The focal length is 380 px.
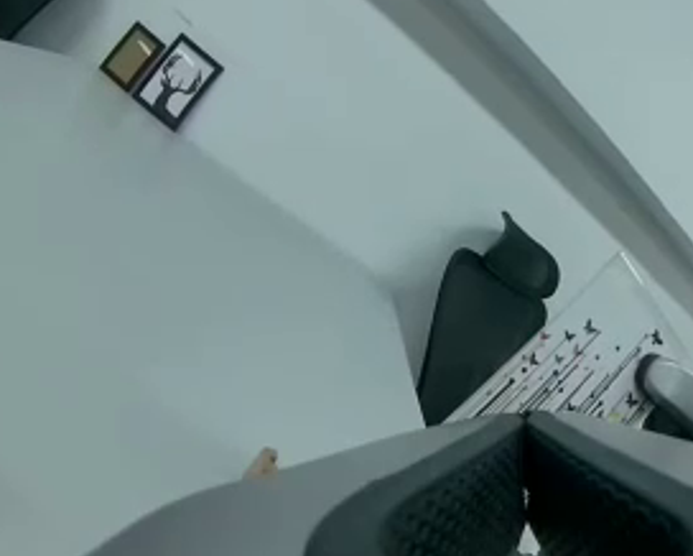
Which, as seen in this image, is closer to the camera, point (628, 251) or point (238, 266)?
point (238, 266)

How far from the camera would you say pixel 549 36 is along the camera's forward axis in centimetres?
72.5

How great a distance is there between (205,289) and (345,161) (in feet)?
1.859

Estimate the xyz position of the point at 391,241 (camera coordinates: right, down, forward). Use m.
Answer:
(0.116, -0.099, 1.057)

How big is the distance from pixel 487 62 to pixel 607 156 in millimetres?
445

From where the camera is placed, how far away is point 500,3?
2.334 feet

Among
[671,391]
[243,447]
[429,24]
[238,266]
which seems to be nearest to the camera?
[671,391]

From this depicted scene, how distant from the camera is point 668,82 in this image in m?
0.728

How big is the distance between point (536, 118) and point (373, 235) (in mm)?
564

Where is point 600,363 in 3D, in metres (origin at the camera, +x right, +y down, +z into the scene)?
(0.123, 0.047, 0.164)

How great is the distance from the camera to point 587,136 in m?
0.883

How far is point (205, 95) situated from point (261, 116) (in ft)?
0.502

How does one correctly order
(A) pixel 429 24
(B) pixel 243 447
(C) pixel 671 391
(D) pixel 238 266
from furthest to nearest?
(A) pixel 429 24 → (D) pixel 238 266 → (B) pixel 243 447 → (C) pixel 671 391

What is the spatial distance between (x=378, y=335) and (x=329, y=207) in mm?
423

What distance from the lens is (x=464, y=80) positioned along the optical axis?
912mm

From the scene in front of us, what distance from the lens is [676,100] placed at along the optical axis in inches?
29.20

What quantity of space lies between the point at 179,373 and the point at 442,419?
678mm

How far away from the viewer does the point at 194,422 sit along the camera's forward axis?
36.2 centimetres

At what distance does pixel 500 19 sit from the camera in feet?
2.387

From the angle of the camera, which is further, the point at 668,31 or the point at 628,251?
the point at 628,251

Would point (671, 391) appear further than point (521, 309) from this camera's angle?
No

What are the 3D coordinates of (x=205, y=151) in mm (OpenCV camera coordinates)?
(-369, -304, 1009)

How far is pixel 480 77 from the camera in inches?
35.66
